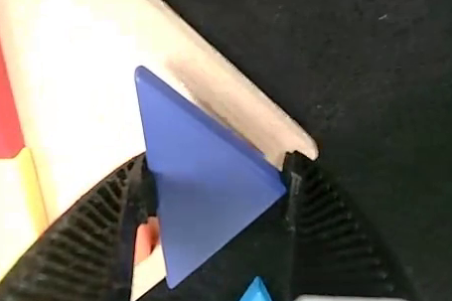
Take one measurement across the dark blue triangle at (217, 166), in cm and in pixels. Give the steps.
Real size: about 3.1 cm
Edges: (154, 177), (264, 159)
Size in the image = sqrt((264 - 154)^2 + (177 - 159)^2) = 111 px
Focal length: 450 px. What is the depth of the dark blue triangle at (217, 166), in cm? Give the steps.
Depth = focal length * real size / size in the image = 450 * 3.1 / 111 = 12.6 cm
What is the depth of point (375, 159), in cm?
14.8
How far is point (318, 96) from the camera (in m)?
0.138
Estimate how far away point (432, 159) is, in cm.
14.8
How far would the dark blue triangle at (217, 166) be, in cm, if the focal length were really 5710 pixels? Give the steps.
Depth = focal length * real size / size in the image = 5710 * 3.1 / 111 = 159.5 cm
